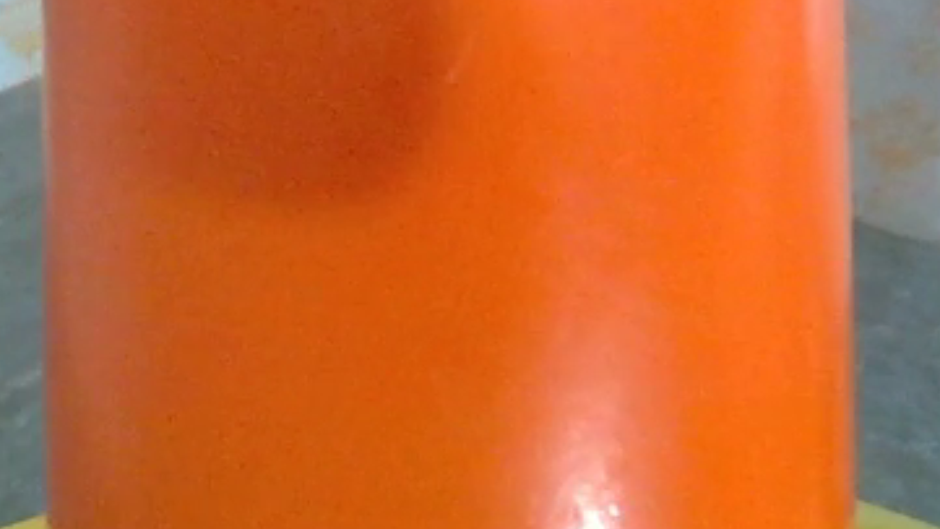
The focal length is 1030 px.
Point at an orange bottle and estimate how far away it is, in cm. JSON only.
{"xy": [443, 261], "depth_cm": 4.7}
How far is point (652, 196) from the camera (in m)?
0.049
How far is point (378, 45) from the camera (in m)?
0.046
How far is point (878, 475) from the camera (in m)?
0.399
